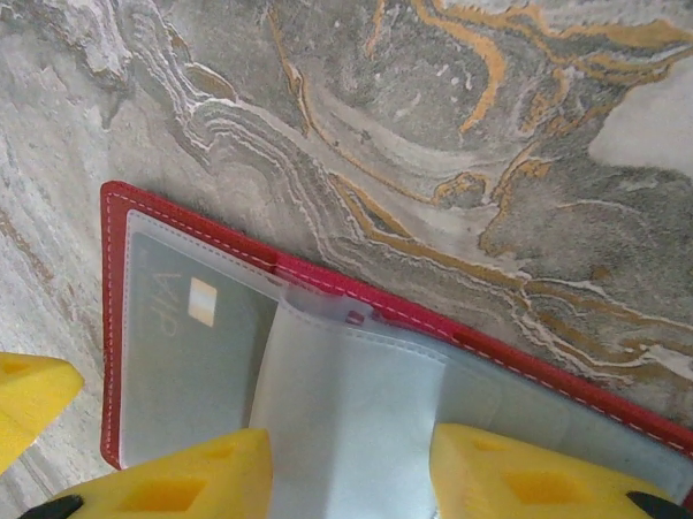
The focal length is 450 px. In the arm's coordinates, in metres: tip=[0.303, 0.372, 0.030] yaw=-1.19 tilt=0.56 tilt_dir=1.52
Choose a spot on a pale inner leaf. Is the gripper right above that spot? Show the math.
Pale inner leaf: at (348, 437)
Spot straight below the gripper: (364, 436)
Error right in the picture ~ -0.004 m
Error up in the picture ~ -0.001 m
Picture right, in the arm's axes = (cos(yaw), sin(yaw)) = (cos(-1.19), sin(-1.19)) = (0.372, -0.928)
Picture up, in the arm's axes = (-sin(yaw), cos(yaw)) = (0.928, 0.372)
Move = error right * picture right + error up * picture up = -0.004 * (0.372, -0.928) + (-0.001) * (0.928, 0.372) = (-0.002, 0.003) m
New position = tip + move = (0.303, 0.372) + (-0.002, 0.003) = (0.301, 0.375) m
Length of the move = sqrt((-0.002)**2 + 0.003**2) = 0.004 m
Lined up (within 0.02 m)? 0.004 < 0.02, so yes
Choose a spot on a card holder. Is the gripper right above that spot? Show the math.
Card holder: at (532, 363)
Spot straight below the gripper: (364, 436)
Error right in the picture ~ 0.032 m
Error up in the picture ~ 0.021 m
Picture right, in the arm's axes = (cos(yaw), sin(yaw)) = (cos(-1.19), sin(-1.19)) = (0.372, -0.928)
Picture up, in the arm's axes = (-sin(yaw), cos(yaw)) = (0.928, 0.372)
Move = error right * picture right + error up * picture up = 0.032 * (0.372, -0.928) + 0.021 * (0.928, 0.372) = (0.031, -0.022) m
New position = tip + move = (0.303, 0.372) + (0.031, -0.022) = (0.334, 0.350) m
Length of the move = sqrt(0.031**2 + (-0.022)**2) = 0.038 m
Lined up (within 0.02 m)? 0.038 >= 0.02, so no
